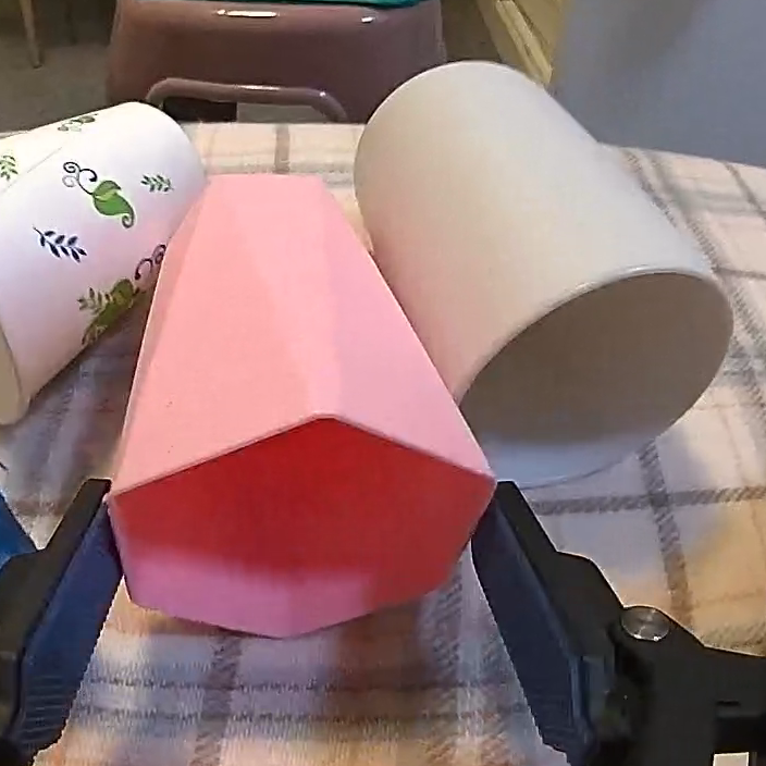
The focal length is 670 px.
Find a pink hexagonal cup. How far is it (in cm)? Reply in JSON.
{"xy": [301, 478], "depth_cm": 9.7}
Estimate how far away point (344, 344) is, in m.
0.108
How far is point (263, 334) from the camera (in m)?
0.109
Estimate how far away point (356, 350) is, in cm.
10.8
